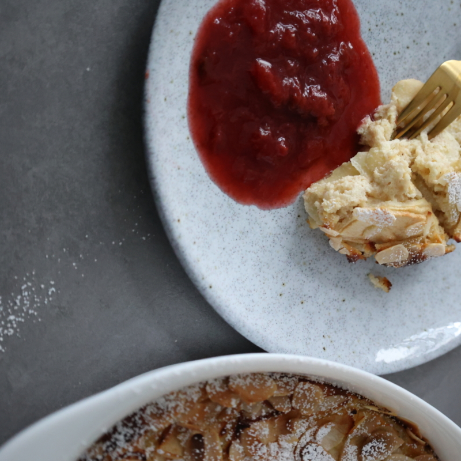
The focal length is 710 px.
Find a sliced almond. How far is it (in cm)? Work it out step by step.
Position in the image: (252, 386)
Endpoints: (228, 384), (275, 388)
Apparent span = √((275 − 228)² + (388 − 384)²) = 47 px
True span ≈ 2.1 cm
Distance = focal length × true span ÷ apparent span = 710 × 2.1 ÷ 47 = 31.7 cm
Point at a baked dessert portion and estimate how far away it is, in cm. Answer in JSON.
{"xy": [408, 186], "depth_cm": 34.9}
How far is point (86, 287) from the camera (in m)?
0.34
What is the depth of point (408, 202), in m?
0.35
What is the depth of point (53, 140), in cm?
33.1
